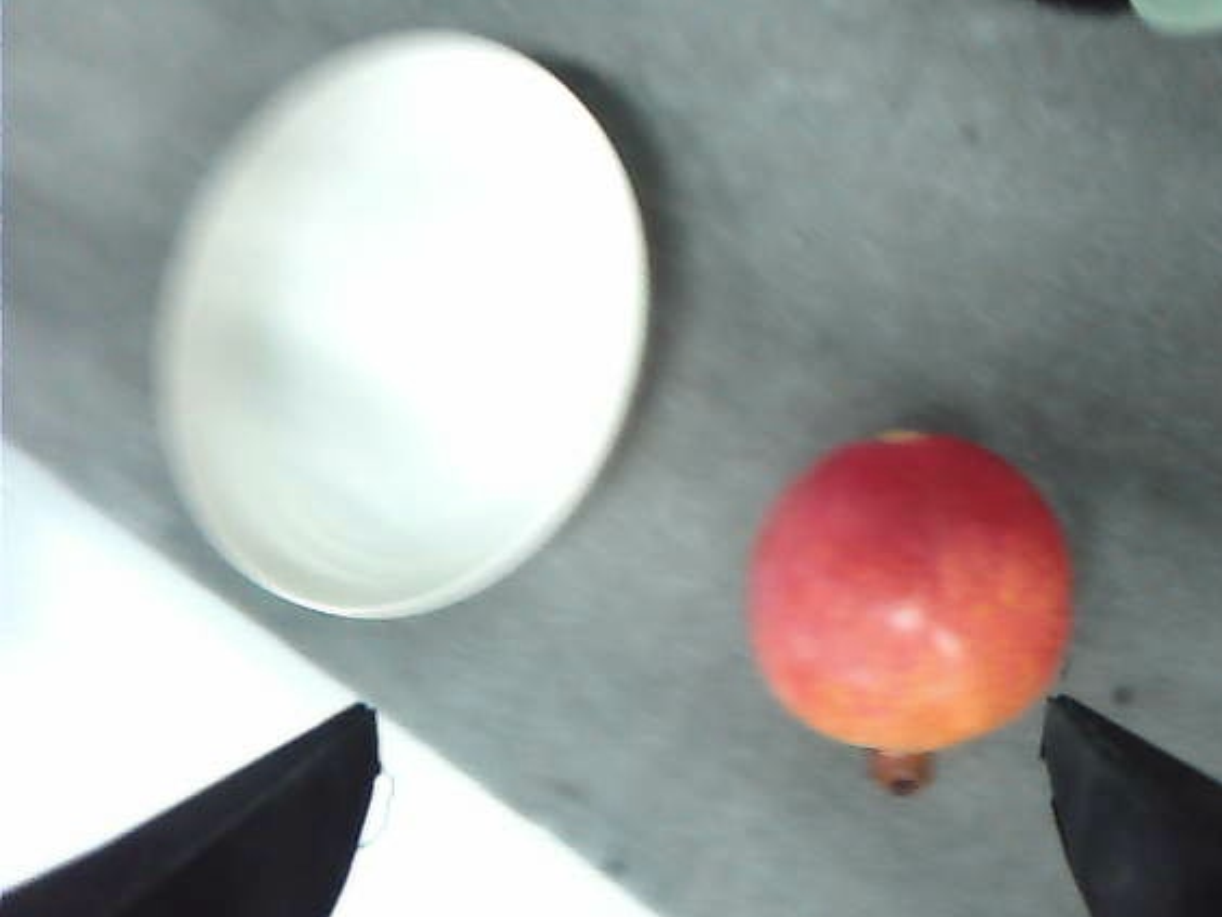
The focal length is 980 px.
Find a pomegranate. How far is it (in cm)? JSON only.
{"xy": [911, 590], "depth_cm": 21.5}
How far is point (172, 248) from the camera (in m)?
0.418
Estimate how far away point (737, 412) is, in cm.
31.3
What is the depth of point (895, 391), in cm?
29.4
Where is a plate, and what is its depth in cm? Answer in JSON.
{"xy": [401, 315], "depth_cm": 36.4}
